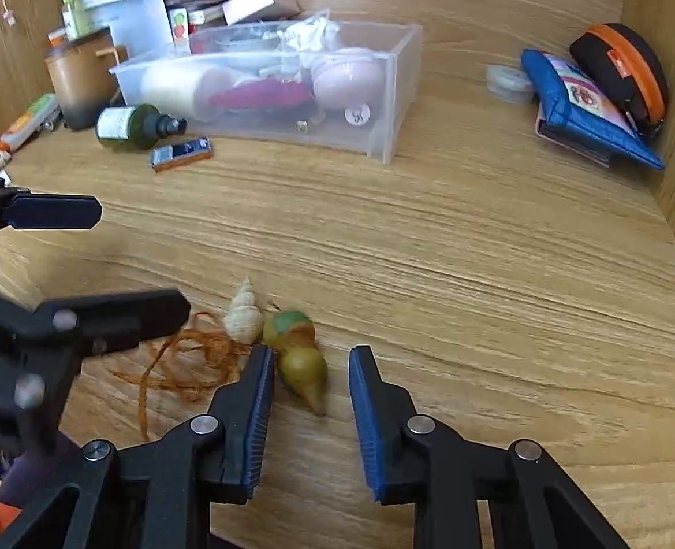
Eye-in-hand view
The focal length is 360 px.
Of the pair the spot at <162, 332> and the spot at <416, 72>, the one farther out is the spot at <416, 72>.
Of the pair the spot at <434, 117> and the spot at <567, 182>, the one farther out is the spot at <434, 117>.
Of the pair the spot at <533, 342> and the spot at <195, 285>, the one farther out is the spot at <195, 285>.
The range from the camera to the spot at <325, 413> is 12.3 cm.
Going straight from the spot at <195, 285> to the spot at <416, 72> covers 27.4 cm.
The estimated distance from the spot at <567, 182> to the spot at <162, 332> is 28.9 cm.
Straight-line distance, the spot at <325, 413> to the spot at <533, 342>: 9.6 cm.
